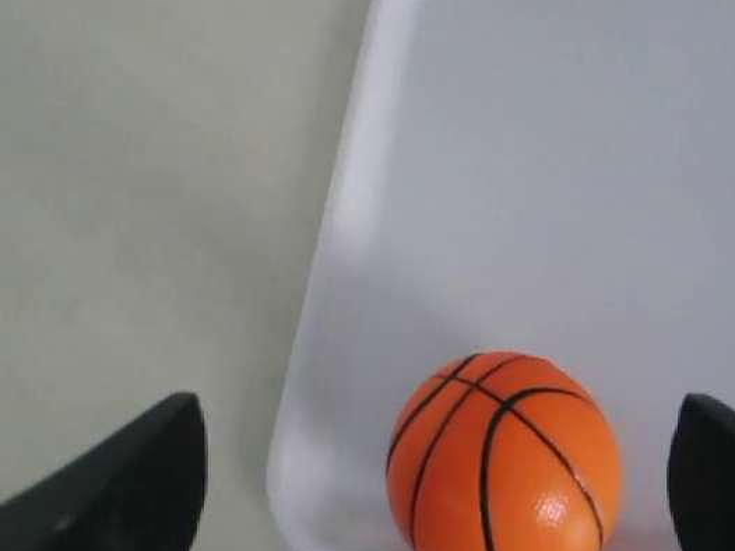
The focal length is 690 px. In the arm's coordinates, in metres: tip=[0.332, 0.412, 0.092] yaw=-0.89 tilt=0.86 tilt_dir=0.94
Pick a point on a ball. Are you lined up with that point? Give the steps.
Ball: at (503, 474)
Where the gripper would land if lowered vertically: (479, 473)
Gap right in the image ≈ 0.005 m
Gap up in the image ≈ 0.000 m
Image right, in the arm's axes = (cos(yaw), sin(yaw)) = (cos(-0.89), sin(-0.89)) = (0.629, -0.777)
Image up, in the arm's axes = (-sin(yaw), cos(yaw)) = (0.777, 0.629)
Move = gap right × image right + gap up × image up = 0.005 × (0.629, -0.777) + 0.000 × (0.777, 0.629) = (0.003, -0.004) m
Target = tip + move = (0.332, 0.412) + (0.003, -0.004) = (0.335, 0.408) m
Length of the move = √(0.003² + (-0.004)²) = 0.005 m
Lined up (within 0.02 m)? 0.005 < 0.02, so yes
